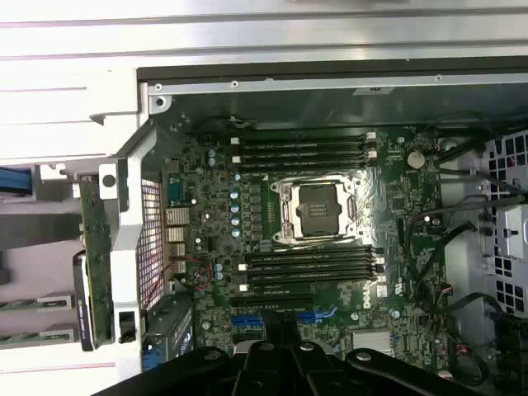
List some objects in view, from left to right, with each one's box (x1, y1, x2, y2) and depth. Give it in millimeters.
1. green circuit board: [79, 177, 113, 346]; 315 mm
2. green circuit board: [163, 126, 447, 370]; 359 mm
3. green computer motherboard: [163, 126, 447, 370]; 359 mm
4. black RAM slot: [229, 293, 314, 307]; 359 mm
5. black RAM slot: [238, 144, 365, 158]; 360 mm
6. black RAM slot: [239, 162, 366, 173]; 362 mm
7. black RAM slot: [239, 134, 365, 148]; 359 mm
8. black RAM slot: [241, 152, 366, 165]; 362 mm
9. black RAM slot: [246, 262, 372, 279]; 359 mm
10. black RAM slot: [246, 245, 380, 261]; 360 mm
11. black RAM slot: [248, 253, 374, 266]; 360 mm
12. black RAM slot: [249, 271, 375, 287]; 360 mm
13. black cable: [405, 196, 526, 259]; 294 mm
14. black cable: [413, 221, 477, 298]; 354 mm
15. black cable: [422, 111, 502, 139]; 320 mm
16. black cable: [438, 139, 486, 163]; 379 mm
17. black cable: [439, 167, 528, 195]; 381 mm
18. black cable: [445, 292, 504, 314]; 346 mm

